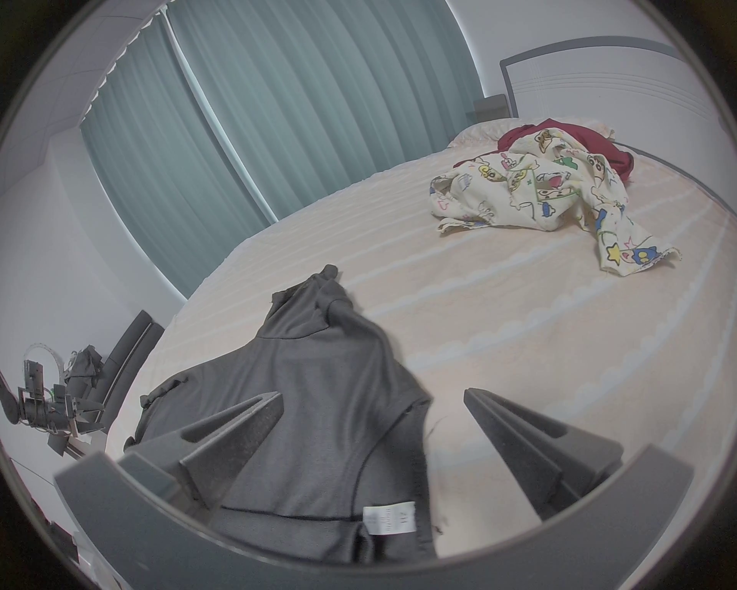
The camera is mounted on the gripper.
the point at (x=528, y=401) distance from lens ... 10 cm.
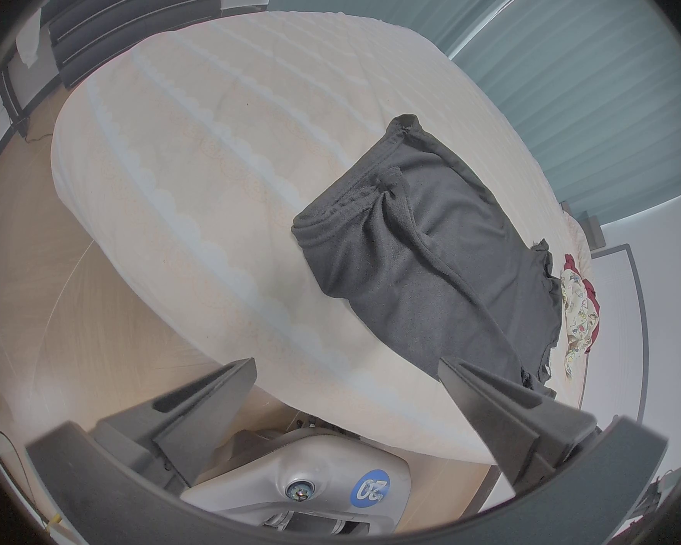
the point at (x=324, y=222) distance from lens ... 15 cm.
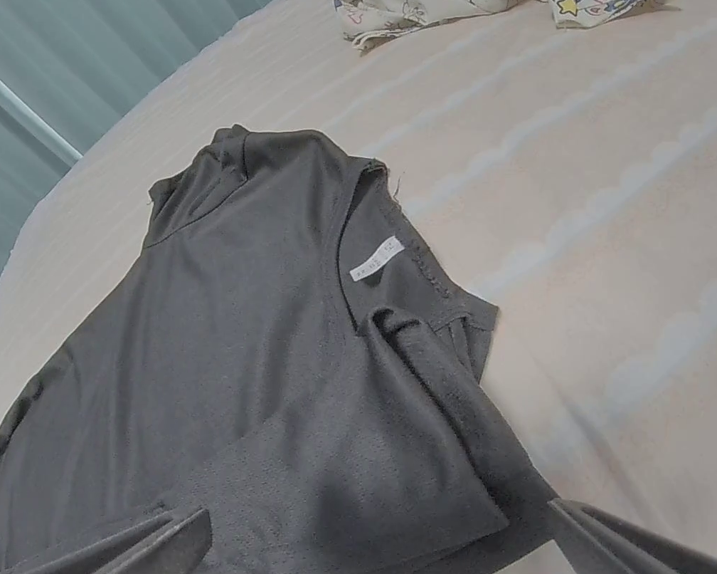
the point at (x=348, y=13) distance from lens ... 40 cm.
